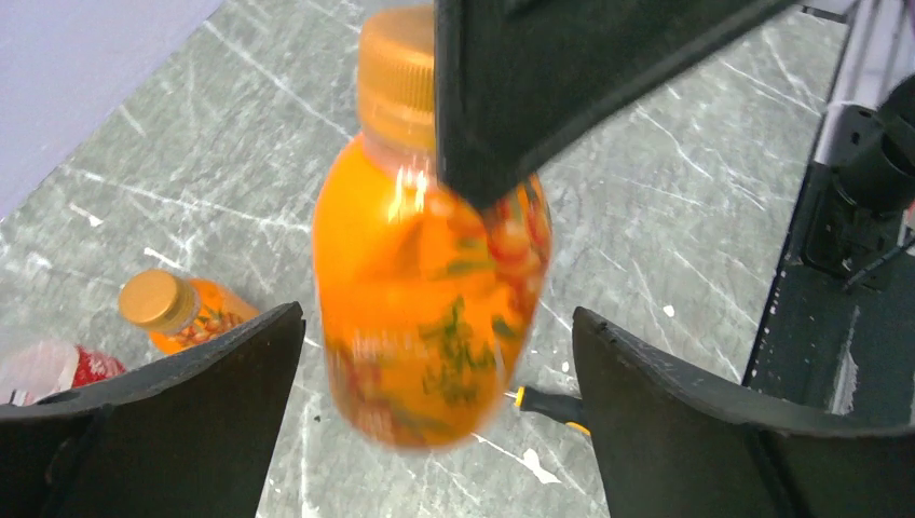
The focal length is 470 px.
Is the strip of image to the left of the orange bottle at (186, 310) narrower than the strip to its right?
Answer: yes
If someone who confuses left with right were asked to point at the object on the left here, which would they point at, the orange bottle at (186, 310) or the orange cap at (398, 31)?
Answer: the orange cap
